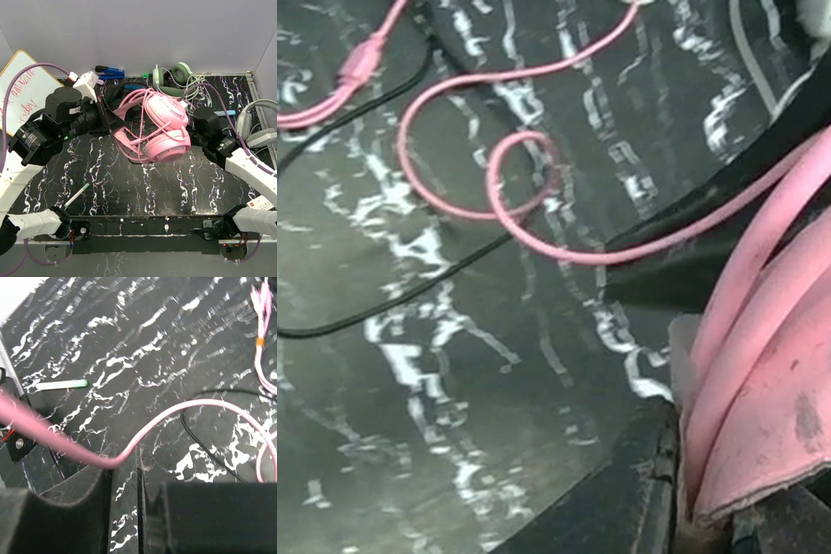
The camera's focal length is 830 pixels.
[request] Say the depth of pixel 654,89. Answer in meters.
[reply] 0.609
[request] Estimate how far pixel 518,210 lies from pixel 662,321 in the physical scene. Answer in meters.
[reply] 0.126
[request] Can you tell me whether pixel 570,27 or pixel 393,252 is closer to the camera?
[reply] pixel 393,252
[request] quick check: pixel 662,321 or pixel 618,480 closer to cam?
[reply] pixel 618,480
